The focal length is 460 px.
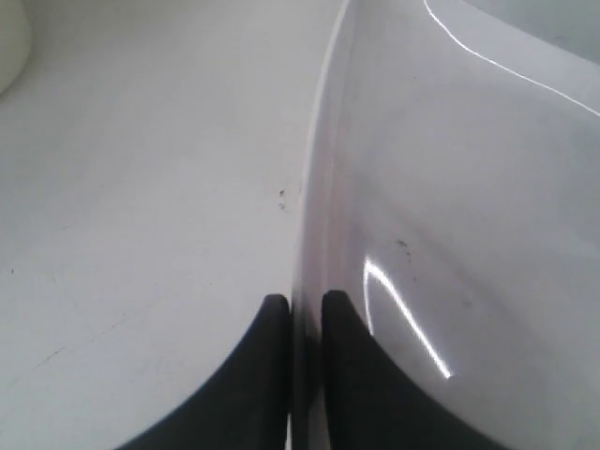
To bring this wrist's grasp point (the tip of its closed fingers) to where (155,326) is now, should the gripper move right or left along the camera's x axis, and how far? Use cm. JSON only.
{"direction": "left", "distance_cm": 5.9}

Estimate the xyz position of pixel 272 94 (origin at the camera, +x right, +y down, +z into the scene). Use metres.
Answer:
(-0.015, -0.061, 0.254)

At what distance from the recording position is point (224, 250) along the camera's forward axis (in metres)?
0.20

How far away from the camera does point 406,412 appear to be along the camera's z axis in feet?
0.22

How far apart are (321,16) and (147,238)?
18.0cm

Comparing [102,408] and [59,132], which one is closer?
[102,408]

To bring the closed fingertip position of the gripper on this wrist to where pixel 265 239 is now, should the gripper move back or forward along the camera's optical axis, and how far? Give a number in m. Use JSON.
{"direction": "forward", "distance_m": 0.090}

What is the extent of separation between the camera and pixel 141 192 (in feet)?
0.71

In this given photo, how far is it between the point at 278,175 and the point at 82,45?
139 mm

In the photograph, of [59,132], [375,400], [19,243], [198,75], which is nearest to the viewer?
[375,400]

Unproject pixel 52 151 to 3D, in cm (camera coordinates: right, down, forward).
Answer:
(-11.8, -2.5, 22.3)

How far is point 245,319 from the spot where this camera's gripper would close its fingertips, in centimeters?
7.7

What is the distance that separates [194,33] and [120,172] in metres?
0.10

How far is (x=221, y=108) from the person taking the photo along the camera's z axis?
24.6cm

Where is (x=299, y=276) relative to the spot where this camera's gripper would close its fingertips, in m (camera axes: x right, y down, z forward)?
(-0.001, 0.000, 0.085)

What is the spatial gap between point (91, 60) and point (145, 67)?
0.03 m

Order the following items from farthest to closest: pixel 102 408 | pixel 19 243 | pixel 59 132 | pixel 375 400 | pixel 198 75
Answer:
pixel 198 75 > pixel 59 132 > pixel 19 243 > pixel 102 408 > pixel 375 400

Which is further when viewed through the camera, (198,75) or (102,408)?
(198,75)

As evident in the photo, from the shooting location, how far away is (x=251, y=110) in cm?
24.7

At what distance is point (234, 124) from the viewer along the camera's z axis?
241 mm

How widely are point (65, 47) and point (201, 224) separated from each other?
0.14 metres

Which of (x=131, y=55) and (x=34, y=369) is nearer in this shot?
(x=34, y=369)

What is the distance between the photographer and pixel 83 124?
0.23 meters

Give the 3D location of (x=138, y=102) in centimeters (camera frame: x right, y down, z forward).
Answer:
(-8.4, -5.3, 24.3)

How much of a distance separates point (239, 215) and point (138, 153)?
60mm

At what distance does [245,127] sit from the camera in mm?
240

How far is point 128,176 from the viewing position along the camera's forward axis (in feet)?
0.72
